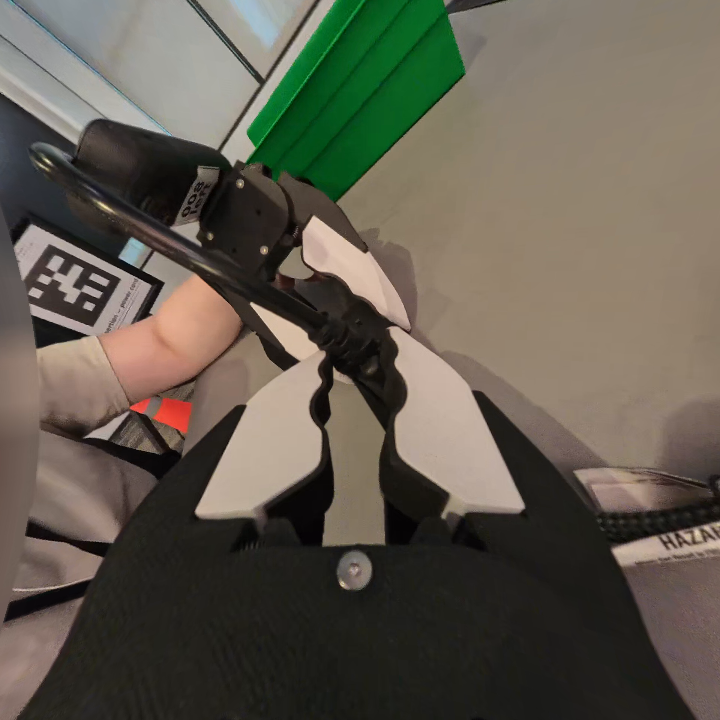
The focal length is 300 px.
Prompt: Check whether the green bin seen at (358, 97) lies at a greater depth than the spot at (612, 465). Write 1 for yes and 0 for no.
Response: 1

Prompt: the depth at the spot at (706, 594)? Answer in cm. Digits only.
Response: 8.4

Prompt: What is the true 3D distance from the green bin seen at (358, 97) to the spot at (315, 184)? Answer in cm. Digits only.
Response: 9.5

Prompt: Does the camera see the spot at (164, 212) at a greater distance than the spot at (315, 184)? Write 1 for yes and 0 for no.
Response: 0

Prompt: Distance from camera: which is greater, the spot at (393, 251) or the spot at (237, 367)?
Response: spot at (237, 367)

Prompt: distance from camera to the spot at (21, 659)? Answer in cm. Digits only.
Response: 24.3

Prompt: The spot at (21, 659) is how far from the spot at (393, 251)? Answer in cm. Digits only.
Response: 44.7

